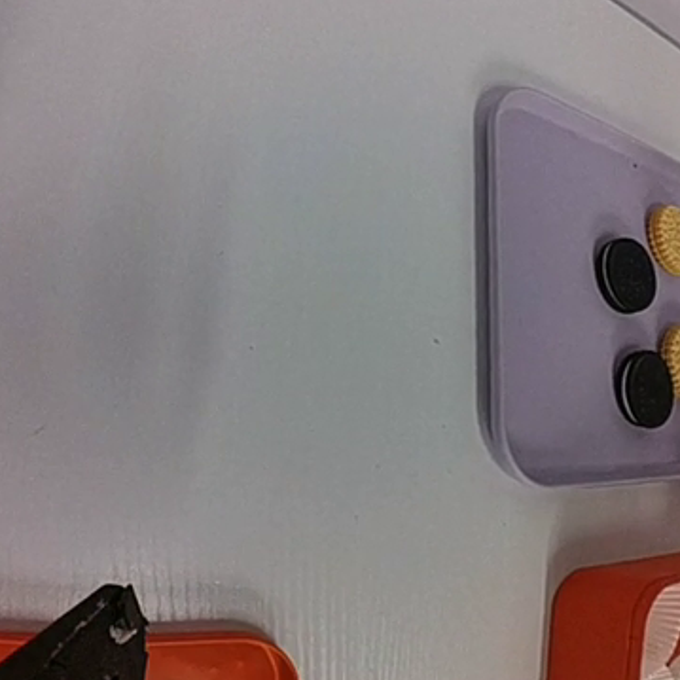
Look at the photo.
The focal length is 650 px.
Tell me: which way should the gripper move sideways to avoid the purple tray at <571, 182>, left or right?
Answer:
left
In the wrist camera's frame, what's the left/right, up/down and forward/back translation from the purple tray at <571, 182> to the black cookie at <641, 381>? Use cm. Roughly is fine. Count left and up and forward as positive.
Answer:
-4, -12, -1
